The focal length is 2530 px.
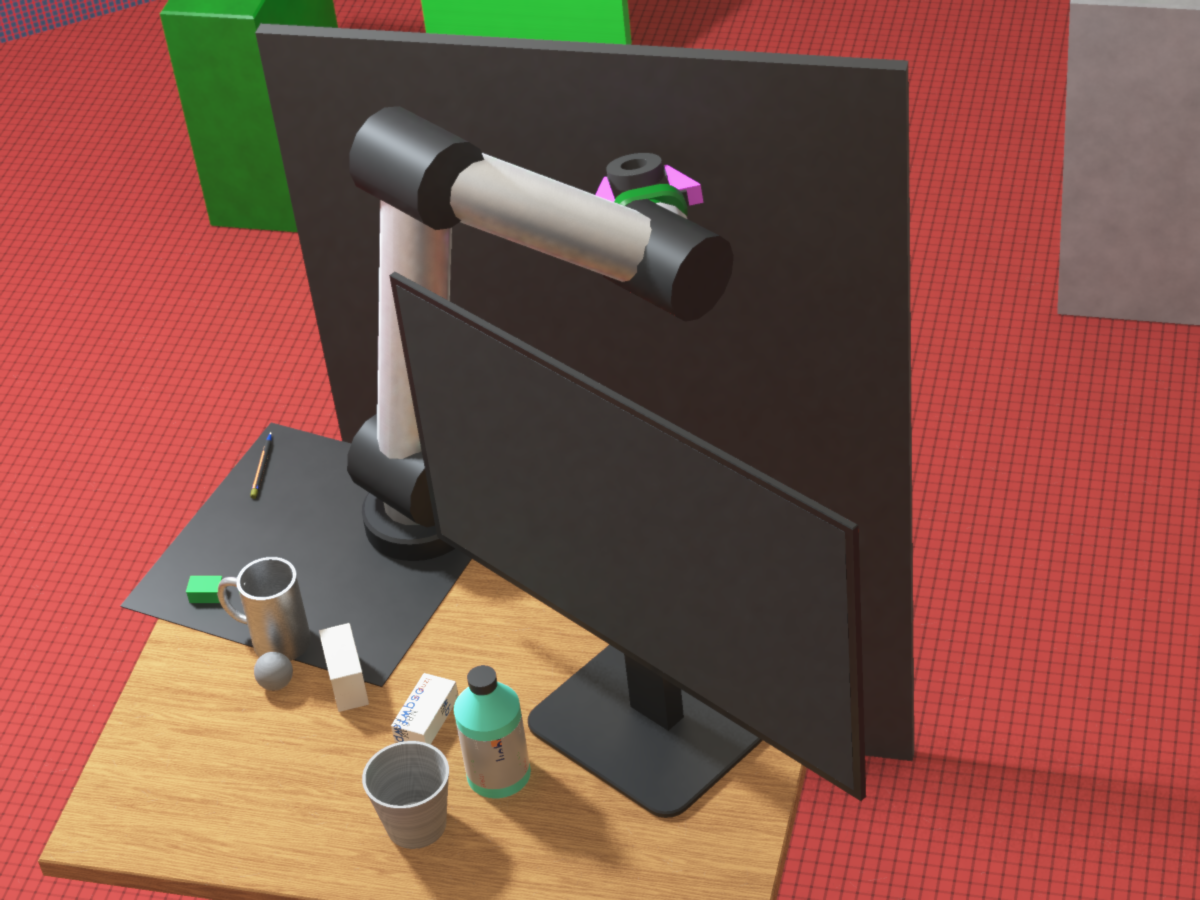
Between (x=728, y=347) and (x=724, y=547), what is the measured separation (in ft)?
2.80

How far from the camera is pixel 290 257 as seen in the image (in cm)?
469.0

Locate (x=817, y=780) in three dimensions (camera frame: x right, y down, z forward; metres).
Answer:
(0.314, 0.477, 3.649)

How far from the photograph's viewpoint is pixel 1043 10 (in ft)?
16.66

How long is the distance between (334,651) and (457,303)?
2.172ft

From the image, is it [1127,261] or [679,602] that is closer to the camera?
[679,602]

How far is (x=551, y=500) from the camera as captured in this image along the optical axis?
256.8cm

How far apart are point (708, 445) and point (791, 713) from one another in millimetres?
314

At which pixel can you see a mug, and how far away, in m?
(270, 607), 2.764 m

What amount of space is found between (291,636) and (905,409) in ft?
2.87

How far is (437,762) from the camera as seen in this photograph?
8.550 ft

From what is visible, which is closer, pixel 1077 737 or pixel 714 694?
pixel 714 694

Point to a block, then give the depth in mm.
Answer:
(203,589), 2894 mm

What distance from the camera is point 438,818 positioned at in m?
2.59

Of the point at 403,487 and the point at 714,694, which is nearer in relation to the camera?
the point at 714,694

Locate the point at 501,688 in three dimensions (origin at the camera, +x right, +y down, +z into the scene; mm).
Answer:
(-101, 245, 2591)

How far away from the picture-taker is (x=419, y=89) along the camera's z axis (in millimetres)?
3044

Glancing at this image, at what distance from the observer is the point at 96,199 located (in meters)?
4.88

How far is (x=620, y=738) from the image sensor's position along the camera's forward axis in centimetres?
268.4
